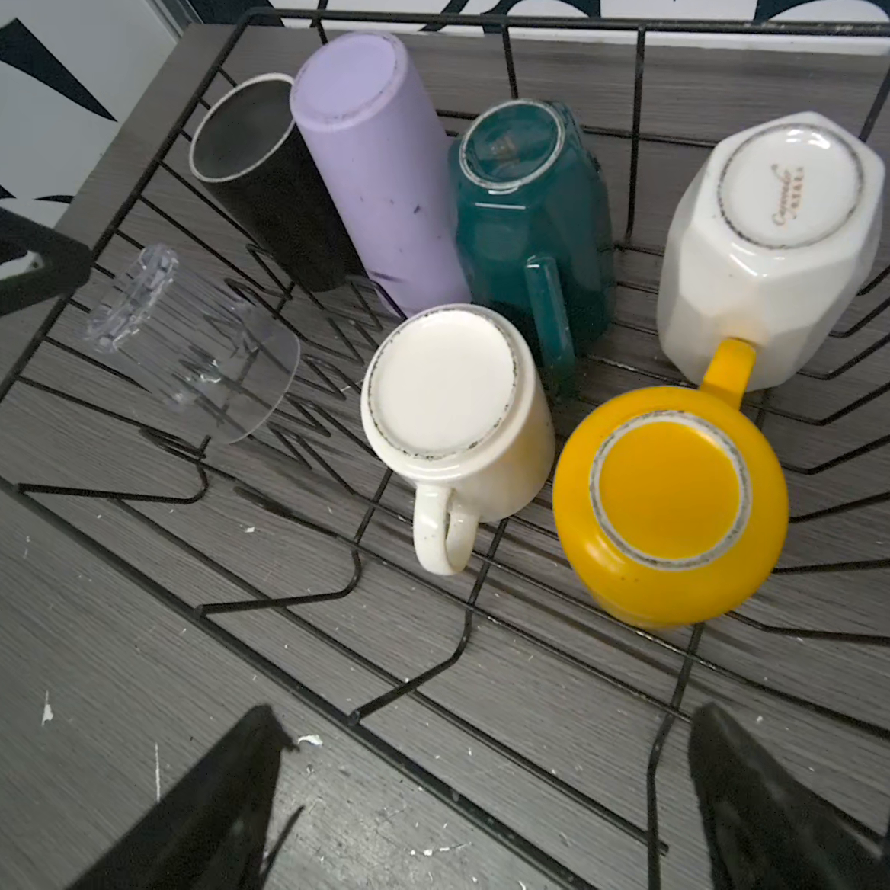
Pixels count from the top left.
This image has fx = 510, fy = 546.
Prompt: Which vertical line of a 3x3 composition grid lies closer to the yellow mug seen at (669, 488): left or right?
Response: right

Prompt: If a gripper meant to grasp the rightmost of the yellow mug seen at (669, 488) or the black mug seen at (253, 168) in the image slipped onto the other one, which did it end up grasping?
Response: the black mug

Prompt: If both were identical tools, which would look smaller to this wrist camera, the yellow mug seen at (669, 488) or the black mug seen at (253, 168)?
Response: the black mug

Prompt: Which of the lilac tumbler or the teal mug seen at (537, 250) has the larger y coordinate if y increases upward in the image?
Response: the lilac tumbler

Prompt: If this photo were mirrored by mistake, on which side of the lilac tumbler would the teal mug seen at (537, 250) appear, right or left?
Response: left

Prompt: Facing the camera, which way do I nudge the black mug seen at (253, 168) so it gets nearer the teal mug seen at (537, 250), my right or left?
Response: left

